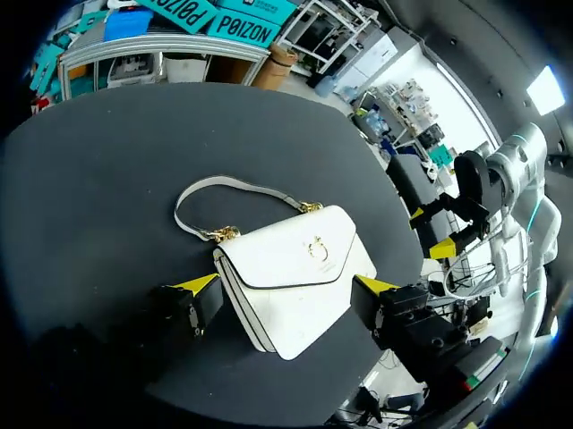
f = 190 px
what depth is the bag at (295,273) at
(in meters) 0.185 meters.
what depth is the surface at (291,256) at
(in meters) 0.193 meters.
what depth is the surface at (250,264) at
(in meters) 0.166 meters.
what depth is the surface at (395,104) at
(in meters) 3.651 meters.
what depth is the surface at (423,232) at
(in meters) 0.872 meters.
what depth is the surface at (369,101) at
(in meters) 1.384 meters.
